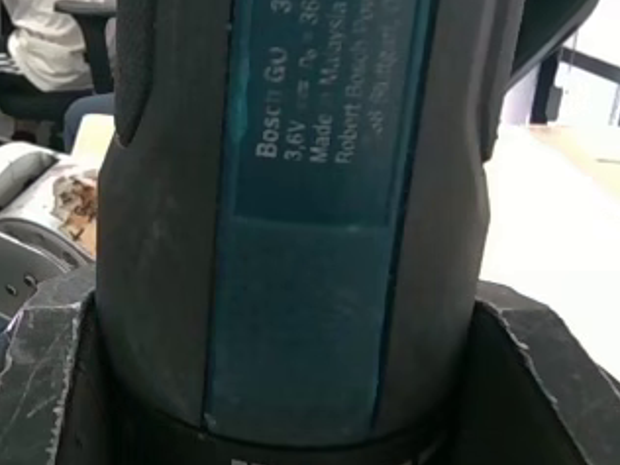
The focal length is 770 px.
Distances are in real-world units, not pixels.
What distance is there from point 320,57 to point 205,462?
0.127 feet

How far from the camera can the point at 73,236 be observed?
0.793 feet

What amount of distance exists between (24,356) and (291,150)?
30mm

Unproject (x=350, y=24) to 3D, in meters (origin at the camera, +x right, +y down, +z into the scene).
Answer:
(0.003, -0.016, 0.059)

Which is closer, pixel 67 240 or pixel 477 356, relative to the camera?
pixel 477 356

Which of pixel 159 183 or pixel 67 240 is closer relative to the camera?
pixel 159 183

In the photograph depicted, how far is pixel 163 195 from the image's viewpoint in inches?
2.53

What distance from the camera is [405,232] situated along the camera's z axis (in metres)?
0.07

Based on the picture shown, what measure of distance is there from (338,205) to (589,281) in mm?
417

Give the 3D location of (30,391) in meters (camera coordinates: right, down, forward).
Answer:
(-0.023, 0.013, 0.063)

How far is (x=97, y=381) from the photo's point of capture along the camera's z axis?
0.244 ft

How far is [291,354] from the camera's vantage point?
0.07 meters

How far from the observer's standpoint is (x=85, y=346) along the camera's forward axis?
72 millimetres

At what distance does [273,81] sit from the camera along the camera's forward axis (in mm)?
60

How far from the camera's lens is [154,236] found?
0.07 m

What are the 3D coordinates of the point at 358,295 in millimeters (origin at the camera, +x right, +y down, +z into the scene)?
(4, 5, 66)

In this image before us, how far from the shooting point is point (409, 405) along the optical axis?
0.244ft
